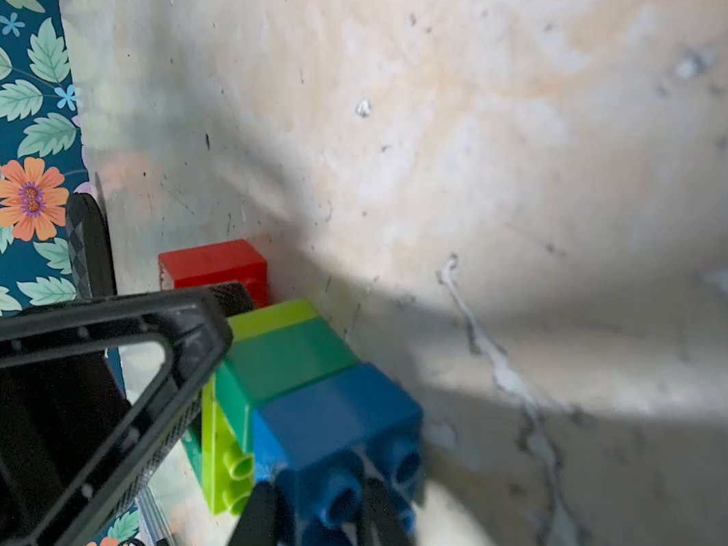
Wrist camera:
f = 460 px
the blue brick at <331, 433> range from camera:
9.2 centimeters
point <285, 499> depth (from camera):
8.8 centimeters
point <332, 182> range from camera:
10.8 centimeters
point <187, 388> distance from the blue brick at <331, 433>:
3.9 centimeters
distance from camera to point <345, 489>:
9.1 centimeters
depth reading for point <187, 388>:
10.8 centimeters
